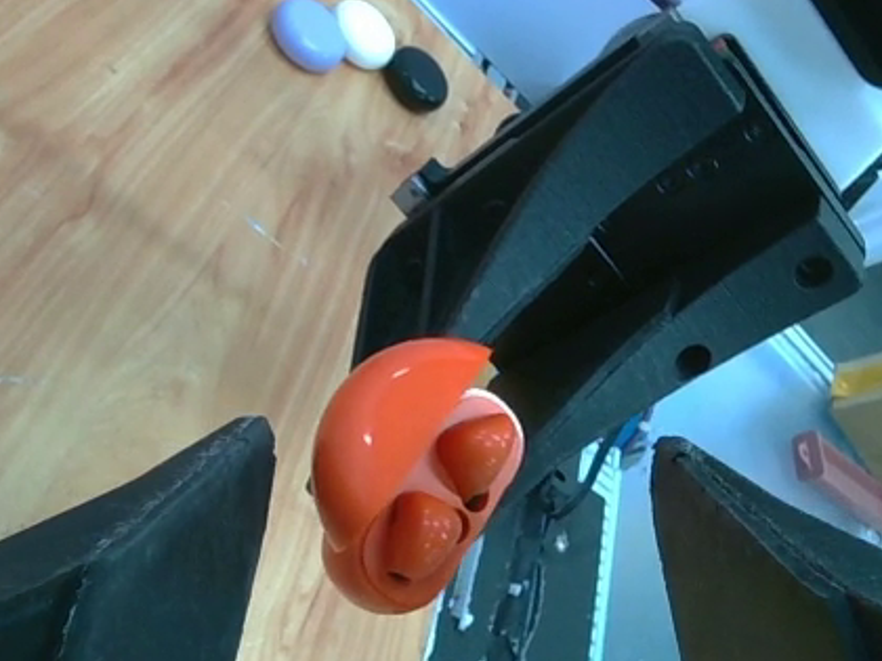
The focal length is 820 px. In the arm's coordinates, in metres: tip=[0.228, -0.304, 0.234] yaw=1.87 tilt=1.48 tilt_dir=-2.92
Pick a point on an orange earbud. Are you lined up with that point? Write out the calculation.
Orange earbud: at (418, 450)
Where the gripper would land if lowered vertically: (441, 444)
Gap right in the image ≈ -0.008 m
Gap up in the image ≈ -0.004 m
Image right, in the arm's axes = (cos(yaw), sin(yaw)) = (cos(1.87), sin(1.87)) = (-0.295, 0.956)
Image up, in the arm's axes = (-sin(yaw), cos(yaw)) = (-0.956, -0.295)
Move = gap right · image right + gap up · image up = -0.008 · (-0.295, 0.956) + (-0.004) · (-0.956, -0.295) = (0.006, -0.006) m
Goal = tip + move = (0.228, -0.304) + (0.006, -0.006) = (0.234, -0.310) m
Length of the move = √(0.006² + (-0.006)²) = 0.008 m
Lined up (within 0.02 m)? 0.008 < 0.02, so yes
